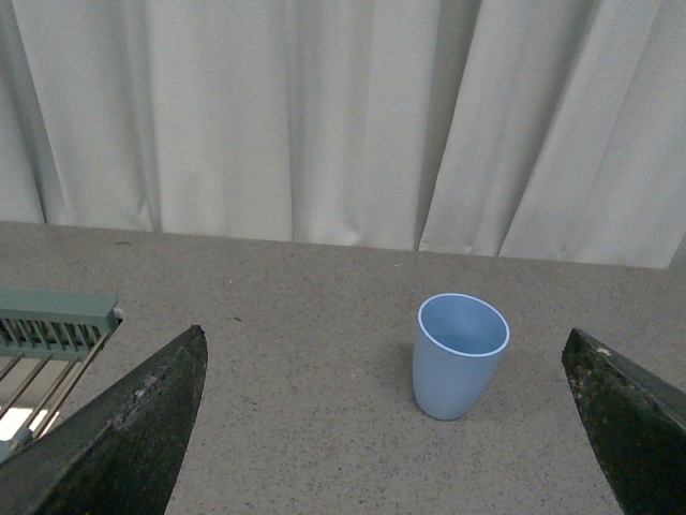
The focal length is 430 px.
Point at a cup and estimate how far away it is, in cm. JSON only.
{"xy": [463, 333], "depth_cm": 41.8}
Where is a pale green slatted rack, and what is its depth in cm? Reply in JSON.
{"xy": [46, 326], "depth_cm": 48.6}
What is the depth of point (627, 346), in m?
0.516
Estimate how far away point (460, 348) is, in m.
0.426
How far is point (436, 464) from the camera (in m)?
0.373
